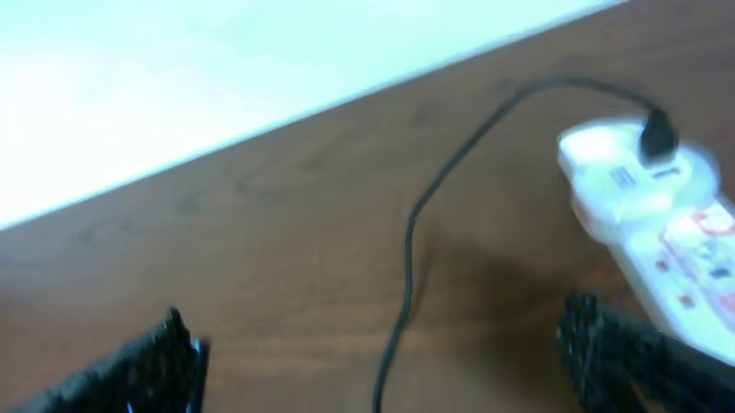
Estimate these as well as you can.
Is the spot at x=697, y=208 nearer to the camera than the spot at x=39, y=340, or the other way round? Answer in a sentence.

It looks like the spot at x=697, y=208 is nearer.

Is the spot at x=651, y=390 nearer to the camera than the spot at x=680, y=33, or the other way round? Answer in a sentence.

It looks like the spot at x=651, y=390 is nearer.

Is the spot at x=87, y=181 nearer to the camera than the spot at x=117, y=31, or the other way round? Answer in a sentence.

It looks like the spot at x=117, y=31 is nearer.

